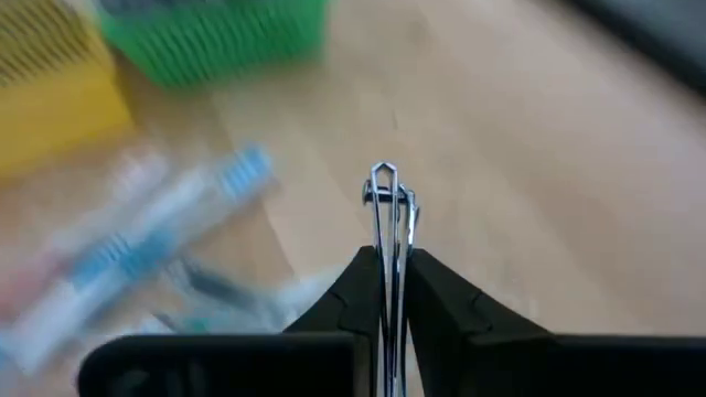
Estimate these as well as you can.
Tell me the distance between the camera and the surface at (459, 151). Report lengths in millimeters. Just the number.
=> 232
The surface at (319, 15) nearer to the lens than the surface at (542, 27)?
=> Yes.
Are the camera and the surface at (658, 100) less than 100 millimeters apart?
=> No.
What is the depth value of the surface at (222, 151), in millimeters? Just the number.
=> 237
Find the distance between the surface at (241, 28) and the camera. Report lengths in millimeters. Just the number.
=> 235
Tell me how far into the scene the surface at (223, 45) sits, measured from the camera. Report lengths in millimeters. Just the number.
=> 243
